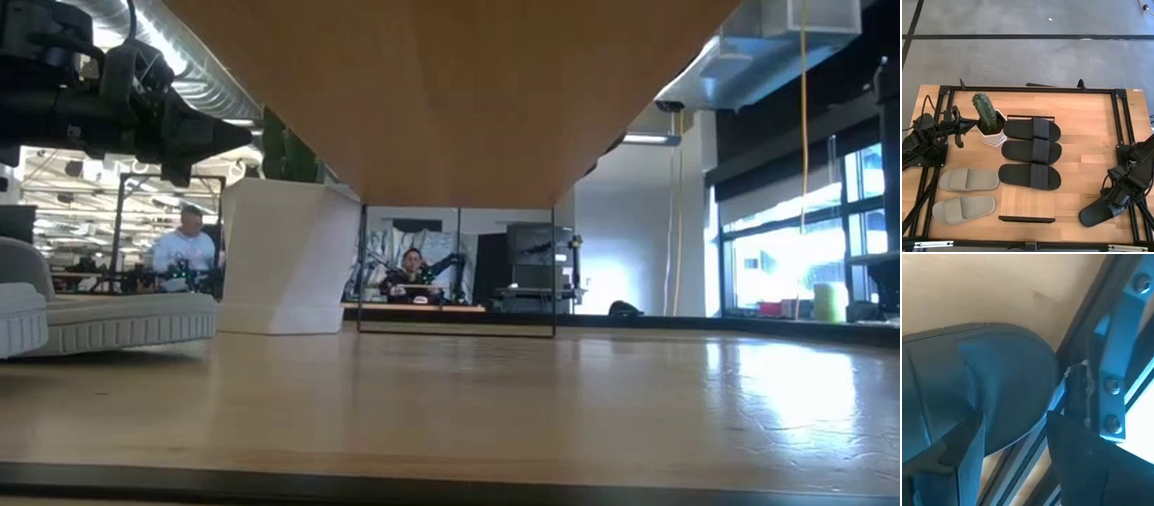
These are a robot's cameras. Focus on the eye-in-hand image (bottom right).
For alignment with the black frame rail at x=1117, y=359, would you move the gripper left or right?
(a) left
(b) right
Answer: b
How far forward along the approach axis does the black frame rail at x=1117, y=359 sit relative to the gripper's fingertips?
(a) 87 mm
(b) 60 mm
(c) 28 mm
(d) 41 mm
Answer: c
